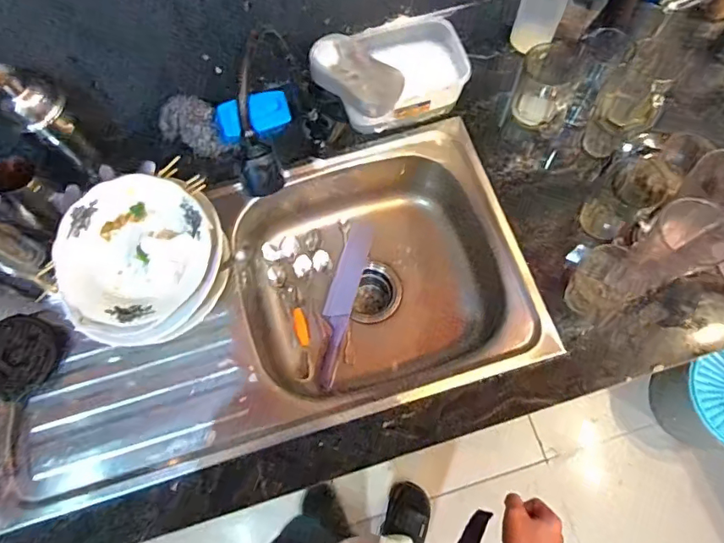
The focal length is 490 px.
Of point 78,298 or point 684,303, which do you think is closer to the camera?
point 78,298

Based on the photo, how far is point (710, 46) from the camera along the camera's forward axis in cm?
83.4

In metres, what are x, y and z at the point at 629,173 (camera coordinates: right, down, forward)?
(0.378, -0.138, 0.688)

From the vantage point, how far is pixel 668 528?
4.628ft

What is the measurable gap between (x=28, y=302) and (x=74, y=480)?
0.25 metres

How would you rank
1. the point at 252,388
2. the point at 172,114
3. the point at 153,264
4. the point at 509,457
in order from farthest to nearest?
the point at 509,457 > the point at 172,114 > the point at 252,388 > the point at 153,264

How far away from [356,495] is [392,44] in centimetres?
116.6

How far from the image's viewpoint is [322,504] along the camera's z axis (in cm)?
139.8

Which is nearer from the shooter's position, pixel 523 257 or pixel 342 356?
pixel 523 257

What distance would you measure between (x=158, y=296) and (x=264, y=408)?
197 millimetres

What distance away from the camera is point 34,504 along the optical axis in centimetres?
61.8

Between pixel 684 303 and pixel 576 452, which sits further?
pixel 576 452

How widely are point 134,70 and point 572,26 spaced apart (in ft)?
2.33

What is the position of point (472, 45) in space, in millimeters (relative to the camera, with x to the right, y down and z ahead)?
(190, -390, 836)

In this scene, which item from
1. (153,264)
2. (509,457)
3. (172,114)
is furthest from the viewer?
(509,457)

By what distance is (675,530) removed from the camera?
140.8 centimetres

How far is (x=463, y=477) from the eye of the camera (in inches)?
55.11

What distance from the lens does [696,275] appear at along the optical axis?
67.5 cm

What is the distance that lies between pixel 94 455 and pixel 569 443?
4.205ft

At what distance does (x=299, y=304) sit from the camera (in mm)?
820

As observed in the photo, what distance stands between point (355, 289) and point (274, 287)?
13.5 cm

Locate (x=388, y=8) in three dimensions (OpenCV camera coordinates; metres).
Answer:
(0.041, -0.405, 0.746)

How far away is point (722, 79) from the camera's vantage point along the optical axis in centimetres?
81.3
